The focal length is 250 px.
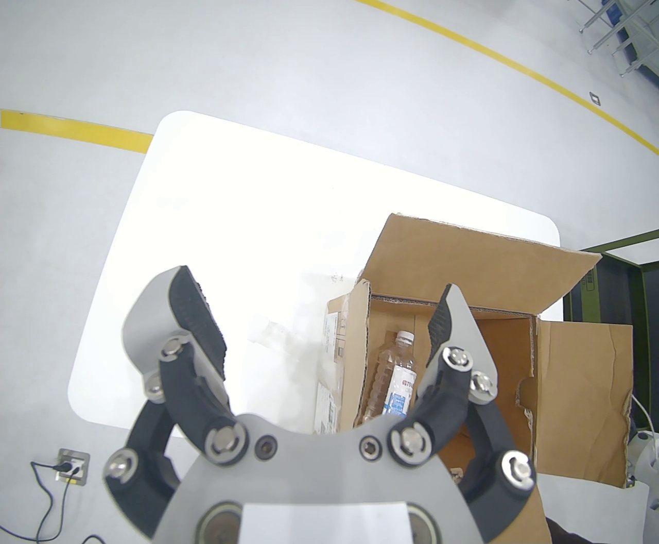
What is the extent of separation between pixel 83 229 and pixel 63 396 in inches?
25.75

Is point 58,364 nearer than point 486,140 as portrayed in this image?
Yes

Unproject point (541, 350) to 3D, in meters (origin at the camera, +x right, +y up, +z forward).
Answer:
(0.340, -0.116, 0.358)

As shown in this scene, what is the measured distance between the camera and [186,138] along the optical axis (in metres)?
0.476

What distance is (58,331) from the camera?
2.868ft

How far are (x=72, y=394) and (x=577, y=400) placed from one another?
775 mm

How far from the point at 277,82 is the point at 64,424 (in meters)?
1.791

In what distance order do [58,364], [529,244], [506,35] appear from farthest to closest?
[506,35] > [58,364] > [529,244]

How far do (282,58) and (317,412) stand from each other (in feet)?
5.542

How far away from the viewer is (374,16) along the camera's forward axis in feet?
4.952

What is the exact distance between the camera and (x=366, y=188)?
53.5 cm

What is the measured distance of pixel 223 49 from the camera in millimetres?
1238

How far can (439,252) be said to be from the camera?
0.874 ft

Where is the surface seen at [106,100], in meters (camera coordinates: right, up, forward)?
(-1.009, 0.821, 1.068)

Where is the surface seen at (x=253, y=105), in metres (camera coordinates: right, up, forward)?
(-0.340, 0.854, 1.214)

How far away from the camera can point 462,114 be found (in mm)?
1505

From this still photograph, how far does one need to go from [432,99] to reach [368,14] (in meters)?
0.732

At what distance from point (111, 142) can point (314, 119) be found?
967mm

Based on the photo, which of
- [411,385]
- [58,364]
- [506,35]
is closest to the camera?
[411,385]

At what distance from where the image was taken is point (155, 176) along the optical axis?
452 mm

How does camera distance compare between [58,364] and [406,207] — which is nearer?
[406,207]

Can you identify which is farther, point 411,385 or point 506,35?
point 506,35

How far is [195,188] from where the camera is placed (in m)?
0.463
